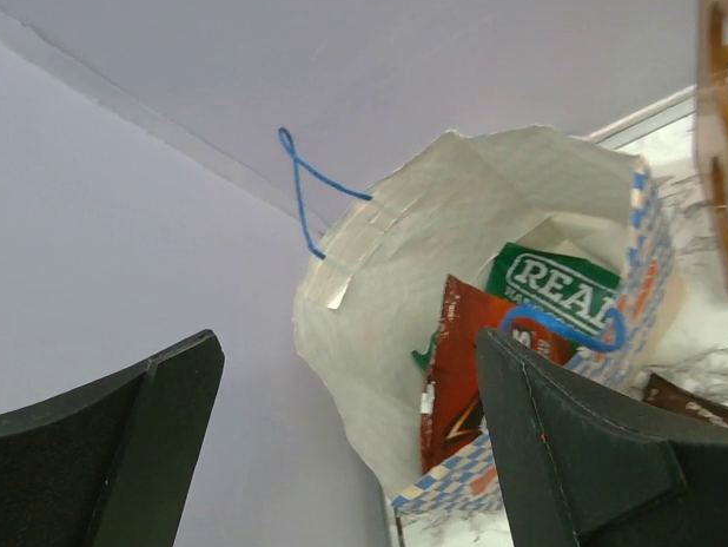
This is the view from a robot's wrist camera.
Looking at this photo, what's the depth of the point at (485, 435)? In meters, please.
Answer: 0.266 meters
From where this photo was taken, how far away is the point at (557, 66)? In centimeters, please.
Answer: 53.0 centimeters
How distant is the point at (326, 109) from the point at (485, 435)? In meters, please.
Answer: 0.408 meters
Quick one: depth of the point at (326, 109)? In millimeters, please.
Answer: 536 millimeters
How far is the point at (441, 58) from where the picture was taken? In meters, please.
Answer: 0.502 meters
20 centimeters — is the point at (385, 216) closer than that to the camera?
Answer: No
